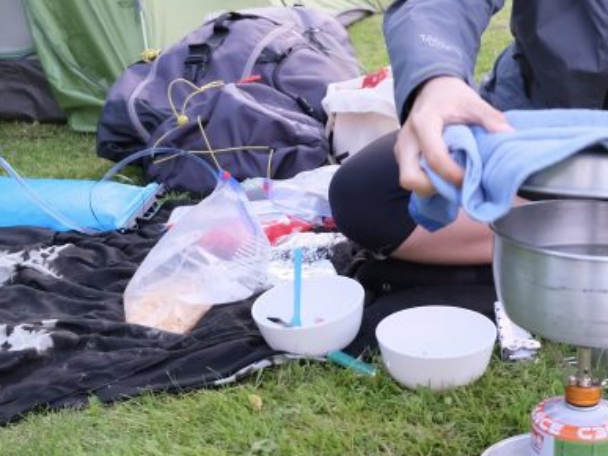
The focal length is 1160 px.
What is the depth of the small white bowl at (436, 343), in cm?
242.8
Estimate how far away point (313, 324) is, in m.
2.55
